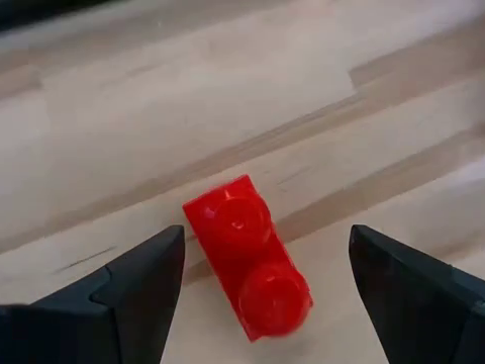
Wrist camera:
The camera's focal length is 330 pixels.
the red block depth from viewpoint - 11.7 centimeters
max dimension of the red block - 5.9 centimeters
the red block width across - 2.8 centimeters
